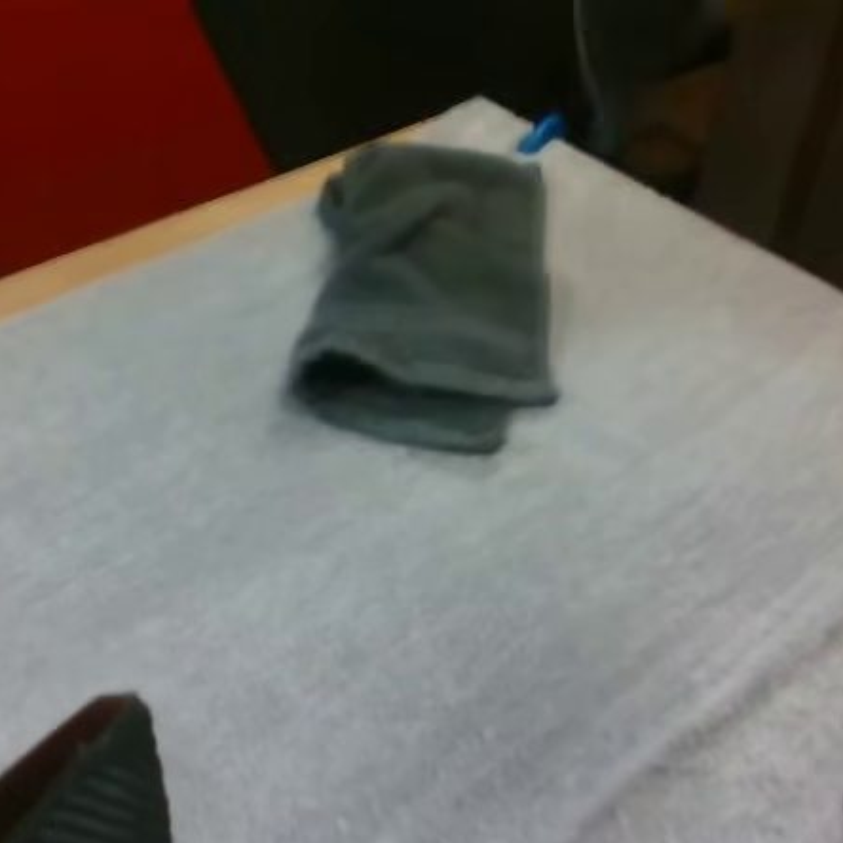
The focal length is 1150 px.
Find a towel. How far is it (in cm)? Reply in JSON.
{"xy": [424, 342], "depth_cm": 63.8}
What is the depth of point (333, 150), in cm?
112.6
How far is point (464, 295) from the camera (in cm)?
67.8
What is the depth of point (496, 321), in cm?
67.0
